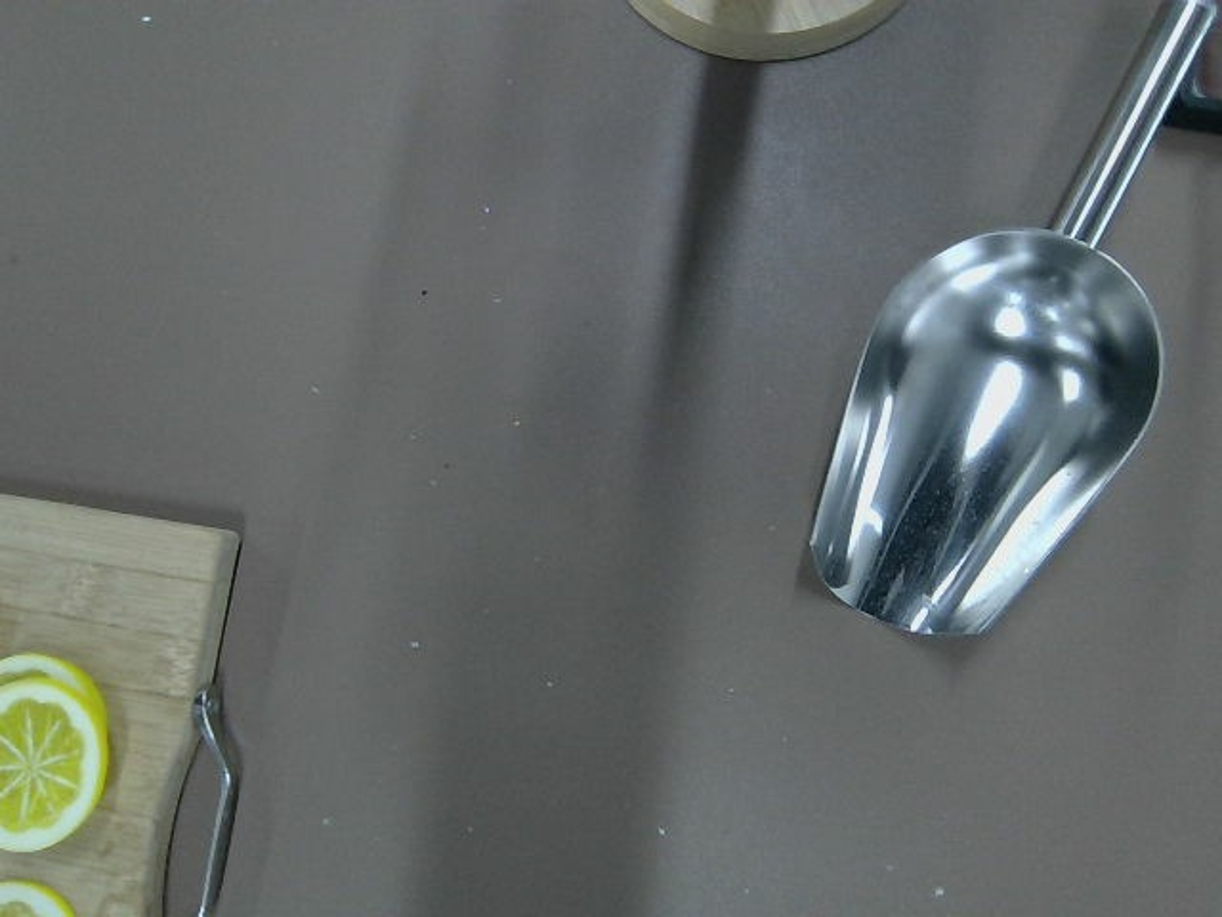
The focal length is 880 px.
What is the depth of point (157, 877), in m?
0.335
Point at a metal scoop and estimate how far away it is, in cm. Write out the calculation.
Position in the image: (993, 440)
Endpoints: (953, 246), (1156, 402)
Span in the image = sqrt((1156 - 953)**2 + (402 - 246)**2) = 256 px
True span ~ 8.6 cm
Distance from the camera = focal length * true span / span in the image = 880 * 8.6 / 256 = 29.6 cm
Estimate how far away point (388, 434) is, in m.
0.361
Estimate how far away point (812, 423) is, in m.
0.348
